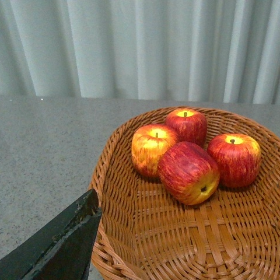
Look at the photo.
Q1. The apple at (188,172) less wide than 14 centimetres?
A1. Yep

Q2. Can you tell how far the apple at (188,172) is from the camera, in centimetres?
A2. 25.3

